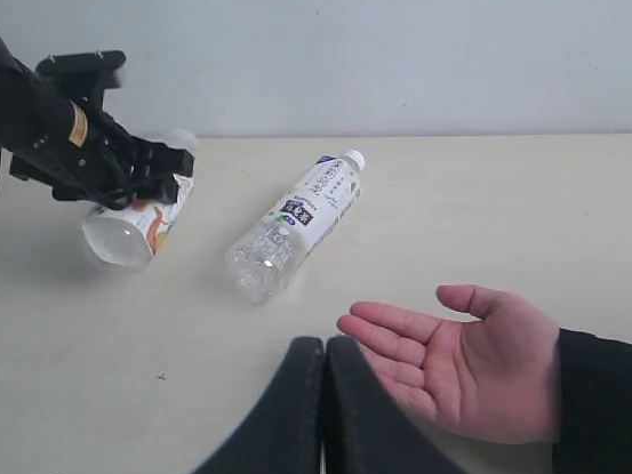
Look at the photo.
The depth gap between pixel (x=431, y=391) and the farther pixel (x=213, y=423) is 123 millimeters.
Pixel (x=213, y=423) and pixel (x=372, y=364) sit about 174 millimeters from each other.
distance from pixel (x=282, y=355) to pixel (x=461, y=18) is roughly 383 millimeters
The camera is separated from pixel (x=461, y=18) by 577 millimeters.
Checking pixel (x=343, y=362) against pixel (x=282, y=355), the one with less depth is pixel (x=343, y=362).
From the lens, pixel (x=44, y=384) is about 524 millimeters away.
